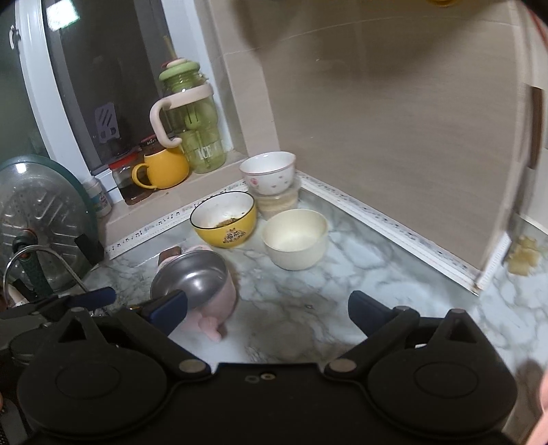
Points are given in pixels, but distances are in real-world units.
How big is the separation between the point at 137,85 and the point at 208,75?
0.170 meters

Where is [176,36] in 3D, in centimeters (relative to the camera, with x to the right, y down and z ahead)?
(-21.0, -44.9, 42.6)

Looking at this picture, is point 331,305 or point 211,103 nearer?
point 331,305

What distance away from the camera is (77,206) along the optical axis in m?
0.389

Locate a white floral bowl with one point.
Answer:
(269, 171)

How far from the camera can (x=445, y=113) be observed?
202 mm

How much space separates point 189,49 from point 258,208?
0.414 m

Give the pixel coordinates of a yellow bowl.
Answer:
(223,219)

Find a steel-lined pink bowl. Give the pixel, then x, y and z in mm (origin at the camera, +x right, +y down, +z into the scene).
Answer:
[192,277], at (-128, 75, 411)

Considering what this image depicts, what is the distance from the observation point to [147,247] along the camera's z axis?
51.9 cm

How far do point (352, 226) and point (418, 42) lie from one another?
1.071 ft

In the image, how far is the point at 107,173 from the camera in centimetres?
49.7

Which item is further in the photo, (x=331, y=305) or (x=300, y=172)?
(x=300, y=172)

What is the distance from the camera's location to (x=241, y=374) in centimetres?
5.4

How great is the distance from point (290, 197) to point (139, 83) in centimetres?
44.4

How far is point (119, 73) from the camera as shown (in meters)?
0.426

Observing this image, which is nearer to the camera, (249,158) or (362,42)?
(362,42)

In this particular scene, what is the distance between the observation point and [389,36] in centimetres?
20.2

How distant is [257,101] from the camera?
1.652ft

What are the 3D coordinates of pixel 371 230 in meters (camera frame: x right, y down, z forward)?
(0.171, -0.004, 0.402)

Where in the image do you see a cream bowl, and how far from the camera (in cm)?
(295, 238), 48.1 cm
